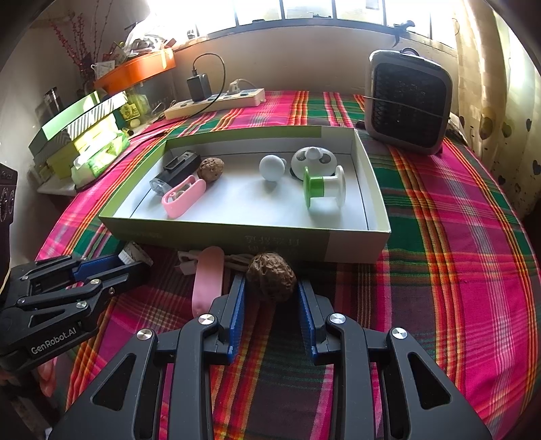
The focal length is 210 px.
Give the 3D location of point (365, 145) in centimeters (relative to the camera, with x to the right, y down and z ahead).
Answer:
(12.5, -10.5, 23.4)

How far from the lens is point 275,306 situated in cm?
12.4

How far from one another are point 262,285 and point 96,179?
399mm

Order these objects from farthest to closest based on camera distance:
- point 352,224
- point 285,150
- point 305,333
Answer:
point 285,150, point 352,224, point 305,333

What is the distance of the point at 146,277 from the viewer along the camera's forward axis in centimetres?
13.5

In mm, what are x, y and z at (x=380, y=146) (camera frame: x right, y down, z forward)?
(147, -106, 230)

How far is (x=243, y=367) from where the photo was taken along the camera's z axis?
10.0 cm

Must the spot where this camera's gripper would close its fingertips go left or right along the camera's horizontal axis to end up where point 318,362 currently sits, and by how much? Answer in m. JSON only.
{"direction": "right", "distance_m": 0.018}

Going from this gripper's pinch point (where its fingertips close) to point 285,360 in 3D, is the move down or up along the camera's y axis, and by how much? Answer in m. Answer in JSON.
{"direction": "down", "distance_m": 0.039}

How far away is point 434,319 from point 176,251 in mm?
203

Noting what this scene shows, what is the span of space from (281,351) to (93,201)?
34.3 cm

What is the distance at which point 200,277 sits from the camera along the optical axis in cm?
11.8

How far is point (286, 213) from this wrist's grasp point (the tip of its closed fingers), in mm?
65

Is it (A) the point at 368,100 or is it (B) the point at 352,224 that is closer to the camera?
(B) the point at 352,224

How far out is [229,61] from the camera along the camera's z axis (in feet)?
1.536

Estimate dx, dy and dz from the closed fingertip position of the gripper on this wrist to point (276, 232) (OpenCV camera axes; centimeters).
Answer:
(0.3, -3.3, -1.1)

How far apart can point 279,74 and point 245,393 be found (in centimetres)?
65.1

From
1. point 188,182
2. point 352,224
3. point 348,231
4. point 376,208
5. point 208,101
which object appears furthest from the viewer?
point 208,101

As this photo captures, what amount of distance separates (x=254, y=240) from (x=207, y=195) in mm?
97

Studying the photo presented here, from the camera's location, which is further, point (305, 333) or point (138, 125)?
point (138, 125)

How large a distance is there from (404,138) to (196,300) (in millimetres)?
282

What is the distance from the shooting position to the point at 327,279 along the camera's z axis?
0.430 feet

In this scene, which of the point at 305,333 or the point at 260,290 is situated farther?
the point at 260,290

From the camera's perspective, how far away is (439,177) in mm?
185

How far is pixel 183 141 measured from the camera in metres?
0.239

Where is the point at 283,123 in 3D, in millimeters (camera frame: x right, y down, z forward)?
(24, -165, 301)

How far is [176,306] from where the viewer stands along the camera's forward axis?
129 millimetres
